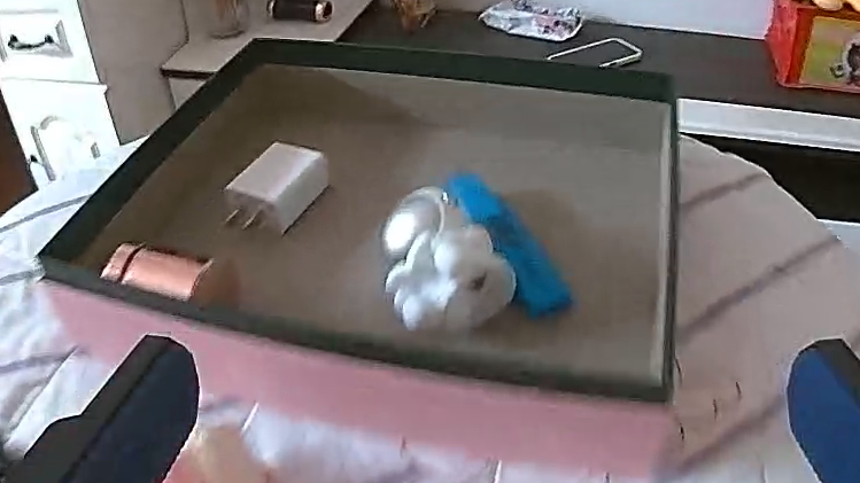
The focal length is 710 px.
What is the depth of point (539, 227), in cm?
37.6
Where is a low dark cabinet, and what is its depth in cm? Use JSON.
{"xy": [822, 106], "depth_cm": 110.2}
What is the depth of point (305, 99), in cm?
46.6
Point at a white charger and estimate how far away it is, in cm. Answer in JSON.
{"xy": [279, 186], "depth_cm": 37.1}
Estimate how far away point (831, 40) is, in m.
1.09
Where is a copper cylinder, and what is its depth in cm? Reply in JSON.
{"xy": [170, 272], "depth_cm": 28.2}
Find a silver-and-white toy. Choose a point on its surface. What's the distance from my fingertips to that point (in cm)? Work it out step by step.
Where the fingertips would meet: pixel (492, 340), depth ≈ 12.9 cm
Silver-and-white toy: pixel (440, 261), depth ≈ 28.7 cm
Ahead = object depth − fingertip depth = 28.7 − 12.9 = 15.8 cm
Right of the fingertips ≈ -2.0 cm
Down from the fingertips ≈ 1.1 cm
Distance = √(ahead² + right² + down²) = √(15.8² + (-2.0)² + 1.1²) = 16.0 cm
